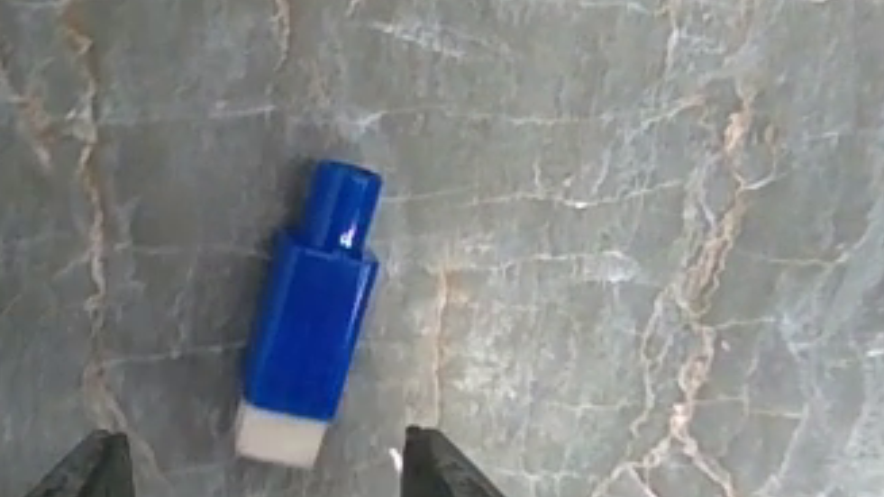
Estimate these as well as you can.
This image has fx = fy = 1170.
How wide does the blue pen cap measure? Answer: About 1.4 cm
Next: overall length of the blue pen cap. Answer: About 4.2 cm
What depth would a depth sensor at the camera report for the blue pen cap? Answer: About 15.2 cm
